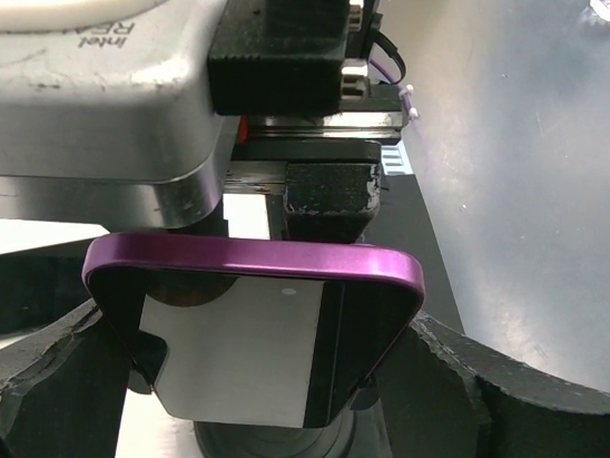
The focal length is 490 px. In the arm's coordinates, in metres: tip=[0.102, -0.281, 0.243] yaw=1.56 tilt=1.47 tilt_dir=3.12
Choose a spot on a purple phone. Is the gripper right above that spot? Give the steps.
Purple phone: at (271, 318)
Spot straight below the gripper: (253, 300)
Offset right in the image ≈ 0.002 m
Offset up in the image ≈ -0.022 m
Image right, in the arm's axes = (cos(yaw), sin(yaw)) = (cos(1.56), sin(1.56)) = (0.011, 1.000)
Image up, in the arm's axes = (-sin(yaw), cos(yaw)) = (-1.000, 0.011)
Move = offset right * image right + offset up * image up = 0.002 * (0.011, 1.000) + (-0.022) * (-1.000, 0.011) = (0.022, 0.002) m
New position = tip + move = (0.102, -0.281) + (0.022, 0.002) = (0.124, -0.279) m
Distance to move = sqrt(0.022^2 + 0.002^2) = 0.022 m
Lined up (within 0.02 m)? 0.022 >= 0.02, so no
